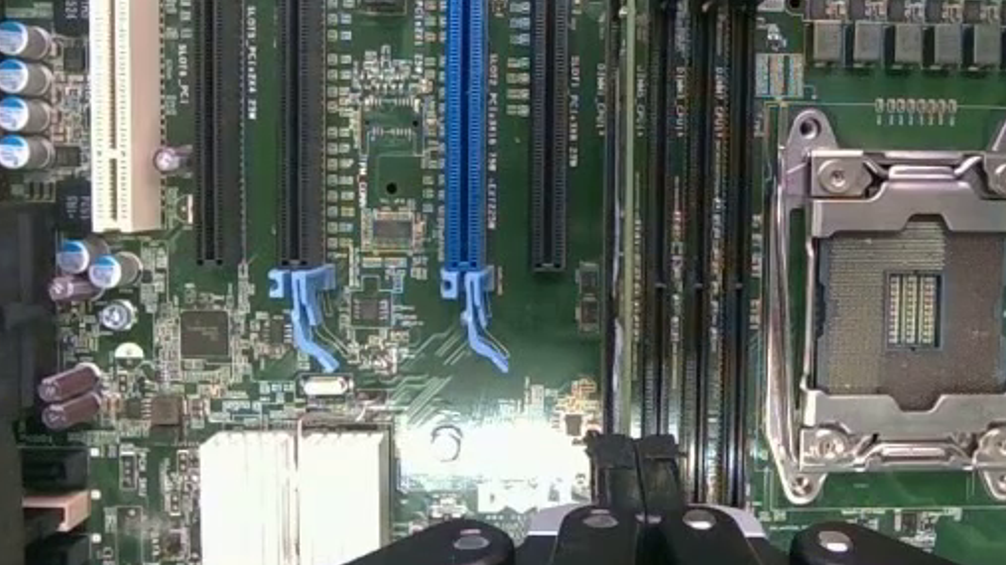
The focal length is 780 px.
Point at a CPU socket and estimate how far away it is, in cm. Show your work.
Pixel: (917, 355)
Opposite edges: (919, 151), (919, 468)
Apparent span = 468 - 151 = 317 px
Actual span ≈ 8.3 cm
Depth = focal length × actual span / apparent span = 780 × 8.3 / 317 = 20.4 cm
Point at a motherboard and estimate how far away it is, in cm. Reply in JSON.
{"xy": [473, 108], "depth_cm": 19.5}
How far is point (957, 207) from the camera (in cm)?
19.9
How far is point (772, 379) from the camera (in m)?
0.205
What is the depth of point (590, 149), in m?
0.202
